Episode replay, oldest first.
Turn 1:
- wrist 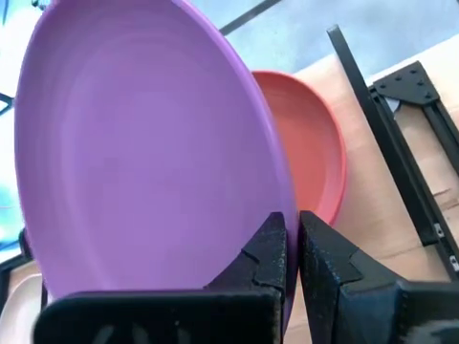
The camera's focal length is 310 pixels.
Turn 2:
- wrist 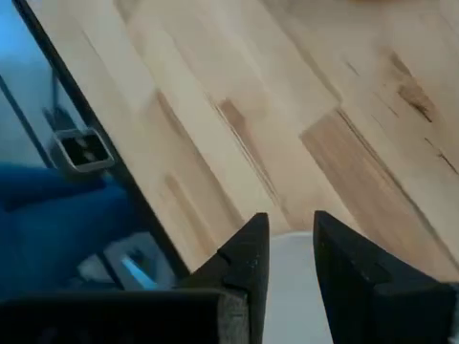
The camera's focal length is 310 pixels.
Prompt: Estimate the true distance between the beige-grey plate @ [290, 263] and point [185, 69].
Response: 19.8 cm.

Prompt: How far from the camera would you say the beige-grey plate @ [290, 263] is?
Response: 26.6 cm.

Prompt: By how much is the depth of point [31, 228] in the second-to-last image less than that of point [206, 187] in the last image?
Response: 9.7 cm.

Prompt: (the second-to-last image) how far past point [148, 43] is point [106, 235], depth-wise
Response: 4.6 cm.

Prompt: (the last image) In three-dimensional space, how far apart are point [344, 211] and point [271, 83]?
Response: 11.6 cm.

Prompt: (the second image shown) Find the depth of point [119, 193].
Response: 35.4 cm.

